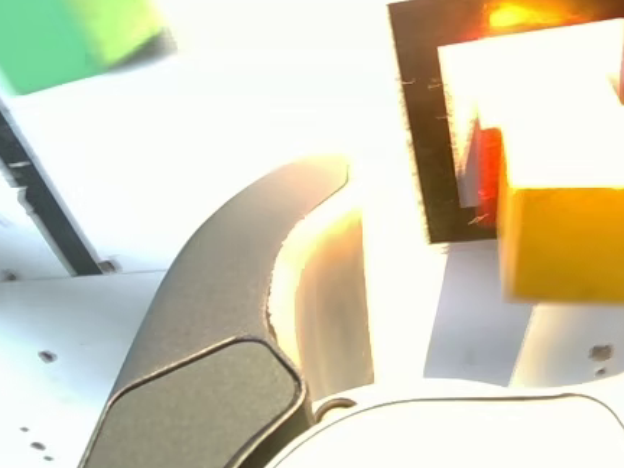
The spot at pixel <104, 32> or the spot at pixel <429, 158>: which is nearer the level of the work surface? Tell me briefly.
It's the spot at pixel <429, 158>.
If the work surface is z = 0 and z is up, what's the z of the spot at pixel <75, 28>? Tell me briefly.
It's 4.1 cm up.
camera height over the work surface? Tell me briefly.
The camera is at 19.9 cm.
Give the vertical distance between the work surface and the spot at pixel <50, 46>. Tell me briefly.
Its height is 4.1 cm.
